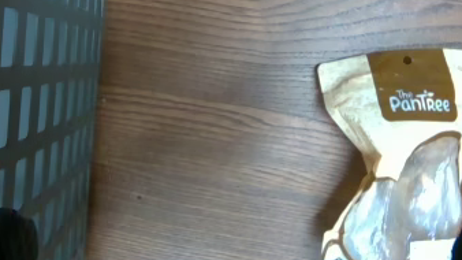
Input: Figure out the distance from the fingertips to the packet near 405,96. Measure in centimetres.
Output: 31.2 centimetres
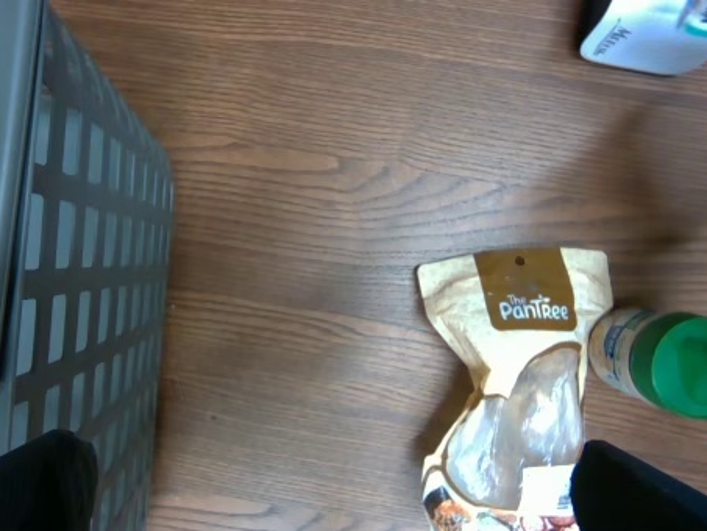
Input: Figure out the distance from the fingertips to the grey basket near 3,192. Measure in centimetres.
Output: 10.4 centimetres
